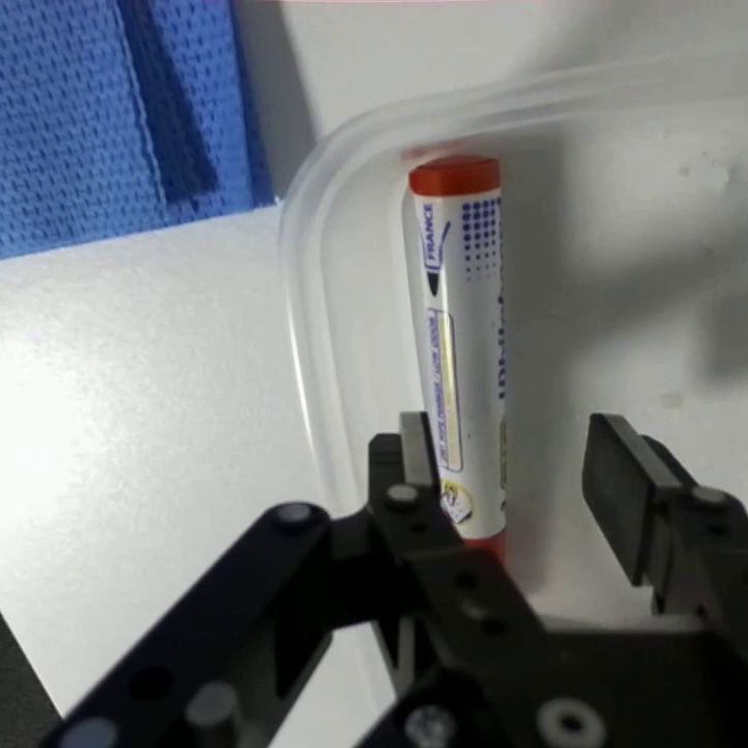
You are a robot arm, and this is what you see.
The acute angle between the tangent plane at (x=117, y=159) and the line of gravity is 69°.
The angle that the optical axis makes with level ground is 64°.
